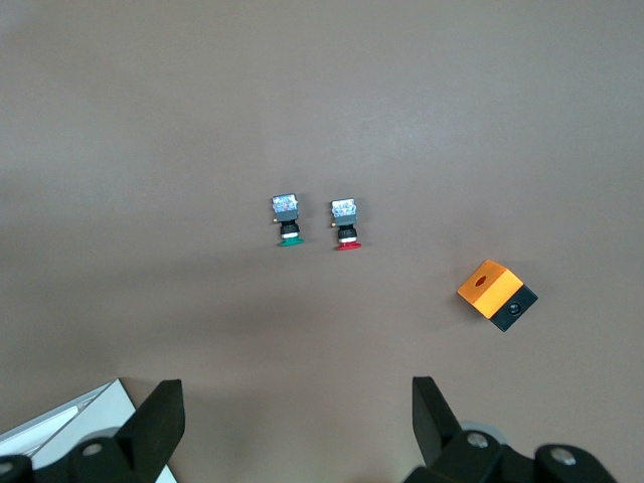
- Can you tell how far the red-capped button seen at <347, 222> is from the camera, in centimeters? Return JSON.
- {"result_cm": 59.3}
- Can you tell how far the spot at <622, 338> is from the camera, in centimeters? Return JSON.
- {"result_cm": 64.2}
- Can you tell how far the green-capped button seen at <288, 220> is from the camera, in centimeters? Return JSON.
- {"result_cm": 60.1}
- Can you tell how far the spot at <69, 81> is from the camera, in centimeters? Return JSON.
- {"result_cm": 59.4}
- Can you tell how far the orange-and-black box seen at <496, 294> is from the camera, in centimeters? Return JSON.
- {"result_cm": 55.6}
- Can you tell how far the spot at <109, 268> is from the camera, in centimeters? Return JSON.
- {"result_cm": 63.9}
